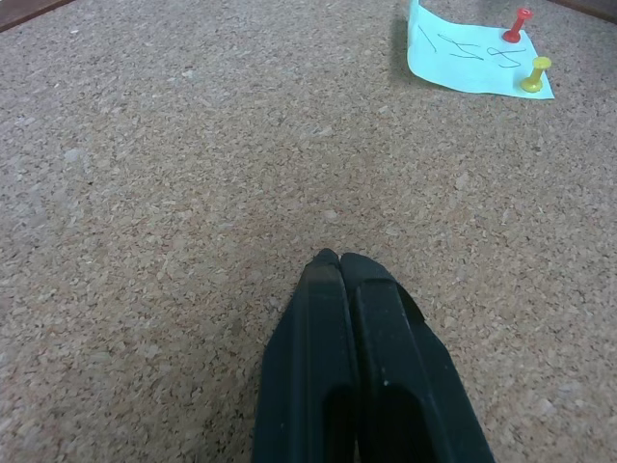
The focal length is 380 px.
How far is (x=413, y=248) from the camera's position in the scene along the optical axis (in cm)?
11.0

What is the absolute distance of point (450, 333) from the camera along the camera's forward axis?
0.10 metres

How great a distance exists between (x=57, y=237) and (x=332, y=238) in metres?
0.08

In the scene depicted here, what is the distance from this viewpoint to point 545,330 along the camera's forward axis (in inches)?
3.88

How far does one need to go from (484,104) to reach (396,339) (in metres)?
0.12

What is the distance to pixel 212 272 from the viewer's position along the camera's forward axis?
0.10 metres

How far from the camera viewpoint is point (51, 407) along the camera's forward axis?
8.4 centimetres

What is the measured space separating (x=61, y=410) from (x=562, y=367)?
11.9 cm

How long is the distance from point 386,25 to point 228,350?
0.514 feet

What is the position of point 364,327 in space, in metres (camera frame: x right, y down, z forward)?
(0.010, 0.016, 0.064)

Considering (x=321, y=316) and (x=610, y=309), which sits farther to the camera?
(x=610, y=309)

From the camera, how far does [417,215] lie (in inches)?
4.57

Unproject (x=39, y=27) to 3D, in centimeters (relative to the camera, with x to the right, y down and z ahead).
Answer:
(-11.4, -8.7, 15.8)

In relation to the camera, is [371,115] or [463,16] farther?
[463,16]

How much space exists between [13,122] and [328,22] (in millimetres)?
131

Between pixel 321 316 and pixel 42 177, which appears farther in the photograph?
pixel 42 177

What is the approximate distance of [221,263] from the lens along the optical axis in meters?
0.10

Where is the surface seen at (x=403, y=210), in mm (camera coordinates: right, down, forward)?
(29, -7, 117)

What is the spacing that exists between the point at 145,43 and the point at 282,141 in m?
0.08

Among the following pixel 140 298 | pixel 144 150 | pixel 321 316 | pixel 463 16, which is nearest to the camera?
pixel 321 316

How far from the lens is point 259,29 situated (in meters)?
0.17

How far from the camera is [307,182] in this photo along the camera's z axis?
0.12 metres

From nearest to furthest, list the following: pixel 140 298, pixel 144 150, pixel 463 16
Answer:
pixel 140 298 → pixel 144 150 → pixel 463 16
